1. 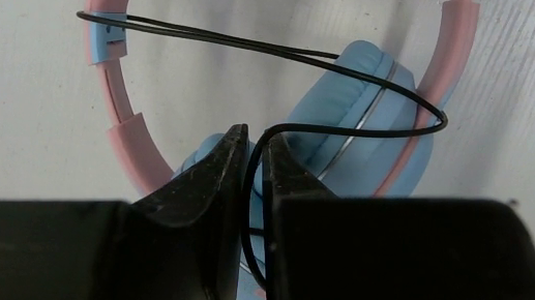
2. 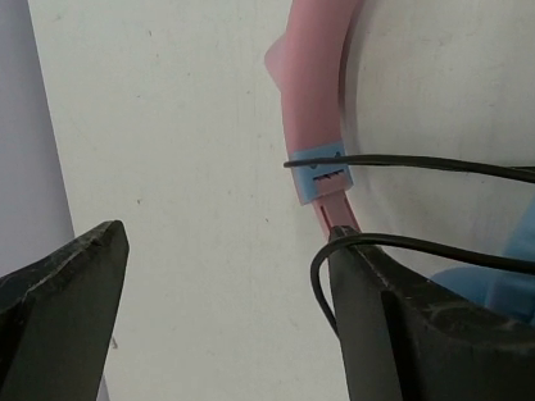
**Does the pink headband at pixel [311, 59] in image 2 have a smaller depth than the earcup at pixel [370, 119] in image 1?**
No

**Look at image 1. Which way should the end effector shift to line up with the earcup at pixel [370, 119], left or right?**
Right

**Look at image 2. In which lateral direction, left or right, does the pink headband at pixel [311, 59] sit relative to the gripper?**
Right

